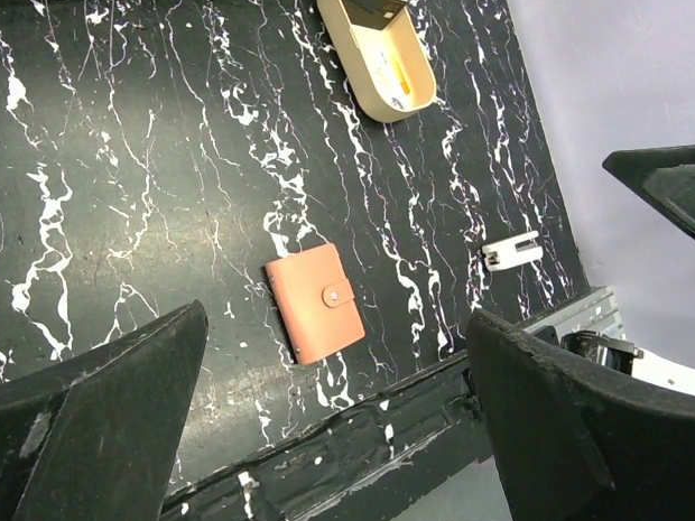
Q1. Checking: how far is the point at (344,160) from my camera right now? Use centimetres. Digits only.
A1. 50.3

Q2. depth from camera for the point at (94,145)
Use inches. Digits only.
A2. 14.3

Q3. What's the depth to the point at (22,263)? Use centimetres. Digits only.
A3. 32.3

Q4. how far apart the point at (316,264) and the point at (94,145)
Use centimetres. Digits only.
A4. 22.2

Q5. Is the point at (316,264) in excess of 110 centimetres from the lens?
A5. no

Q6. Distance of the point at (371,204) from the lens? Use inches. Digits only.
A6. 20.2

